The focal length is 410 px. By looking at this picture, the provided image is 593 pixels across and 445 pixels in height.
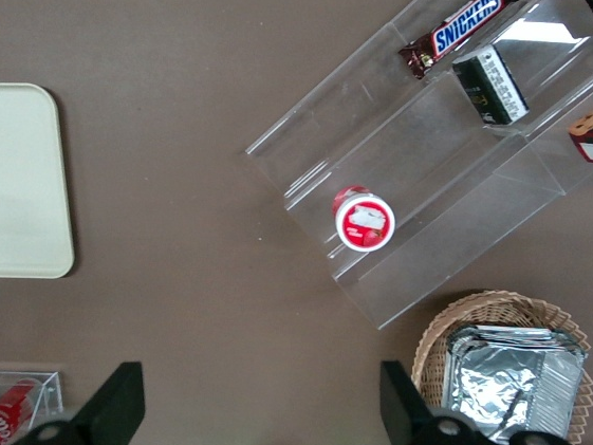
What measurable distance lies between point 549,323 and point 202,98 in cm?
54.5

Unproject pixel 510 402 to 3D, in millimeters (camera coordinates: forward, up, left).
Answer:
(556, -246, -292)

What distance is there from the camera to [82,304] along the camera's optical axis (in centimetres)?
59.0

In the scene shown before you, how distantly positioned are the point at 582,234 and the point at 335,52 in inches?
16.29

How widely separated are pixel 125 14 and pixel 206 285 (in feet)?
1.211

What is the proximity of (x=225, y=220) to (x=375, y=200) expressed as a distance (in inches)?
9.72

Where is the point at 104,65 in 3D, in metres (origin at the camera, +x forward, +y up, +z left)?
(0.514, 0.202, 0.246)

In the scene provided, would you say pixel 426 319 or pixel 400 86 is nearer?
pixel 400 86

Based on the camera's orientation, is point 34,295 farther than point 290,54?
Yes

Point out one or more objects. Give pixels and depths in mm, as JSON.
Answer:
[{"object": "red gum bottle", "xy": [364, 219], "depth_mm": 383}, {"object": "tray", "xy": [19, 182], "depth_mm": 547}]

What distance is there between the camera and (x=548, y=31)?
1.544ft

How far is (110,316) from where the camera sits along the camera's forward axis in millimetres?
593

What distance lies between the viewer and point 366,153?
1.727 feet

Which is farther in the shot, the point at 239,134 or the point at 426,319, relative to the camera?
the point at 426,319

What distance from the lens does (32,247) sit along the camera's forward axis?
568 mm

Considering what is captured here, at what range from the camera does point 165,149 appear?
1.764ft

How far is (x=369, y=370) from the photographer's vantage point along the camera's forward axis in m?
0.608

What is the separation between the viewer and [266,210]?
21.84 inches
